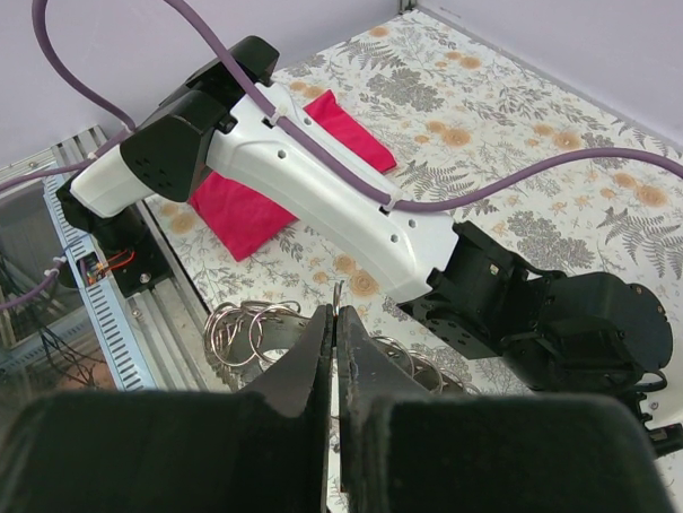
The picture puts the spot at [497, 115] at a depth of 74 cm.
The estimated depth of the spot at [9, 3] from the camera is 63 cm.
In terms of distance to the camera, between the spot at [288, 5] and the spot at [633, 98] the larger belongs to the spot at [288, 5].
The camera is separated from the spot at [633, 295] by 27 cm.
